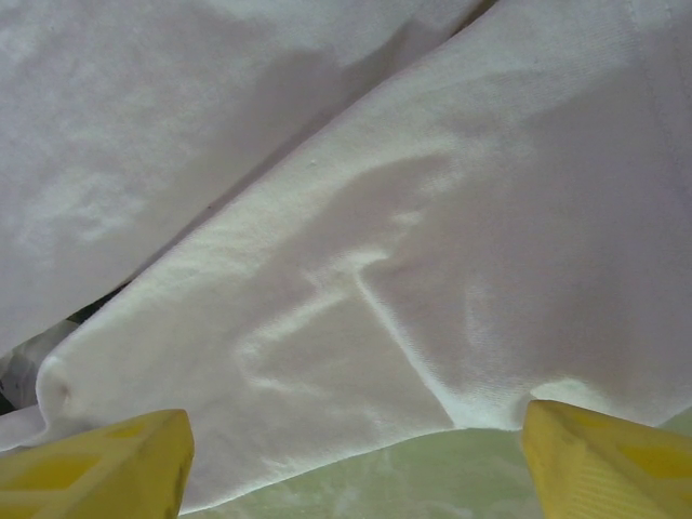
How much farther away does the surface at column 476, row 462 sit than the surface at column 600, row 425, in inches? Roughly is fine.

That's about 3 inches.

If you stretched a string from the hem at pixel column 662, row 49 straight to the surface at column 476, row 462, how long would it be, in inches? Roughly is fine.

Estimated: 6 inches.

Which is closer to the camera if you compare the surface at column 61, row 34 and the hem at pixel column 662, row 49?

It's the hem at pixel column 662, row 49.

How far into the scene is the surface at column 550, row 156, counting from the camera, in inches? Roughly is fine.

About 5 inches.

Need depth of the surface at column 127, row 451 from the camera. Answer in inches. Roughly is fine.

About 3 inches from the camera.

